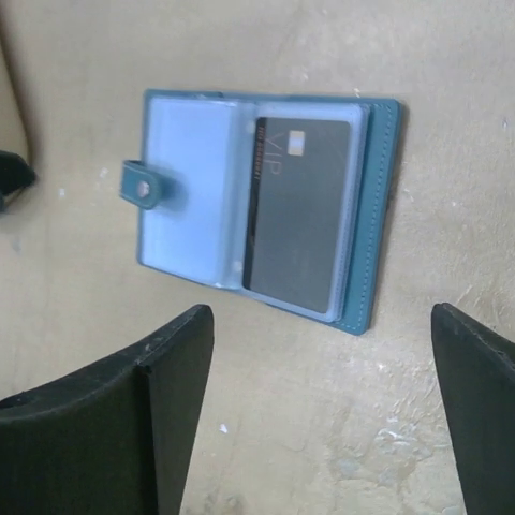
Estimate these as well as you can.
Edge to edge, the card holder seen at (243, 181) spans 10cm.
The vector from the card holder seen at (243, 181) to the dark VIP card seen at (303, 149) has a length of 4cm.
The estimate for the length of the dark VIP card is 9cm.
